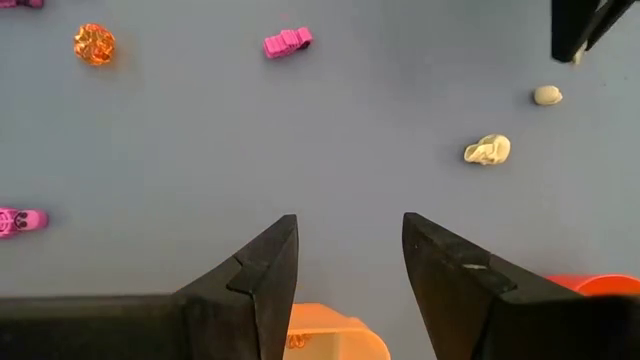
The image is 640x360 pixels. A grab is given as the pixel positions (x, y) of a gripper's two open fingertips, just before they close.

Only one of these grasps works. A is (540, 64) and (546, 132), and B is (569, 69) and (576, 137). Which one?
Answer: A

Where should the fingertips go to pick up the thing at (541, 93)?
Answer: [[542, 78], [543, 118]]

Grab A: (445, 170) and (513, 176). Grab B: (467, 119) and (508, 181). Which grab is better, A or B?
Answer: B

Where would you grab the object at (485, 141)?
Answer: [[479, 123], [482, 178]]

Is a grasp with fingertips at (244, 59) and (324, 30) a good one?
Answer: Yes

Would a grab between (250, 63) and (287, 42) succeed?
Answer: No

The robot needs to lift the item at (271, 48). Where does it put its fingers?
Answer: [[275, 25], [298, 67]]

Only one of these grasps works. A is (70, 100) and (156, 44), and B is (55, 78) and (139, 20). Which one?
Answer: B

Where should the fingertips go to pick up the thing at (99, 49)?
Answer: [[68, 70], [129, 29]]

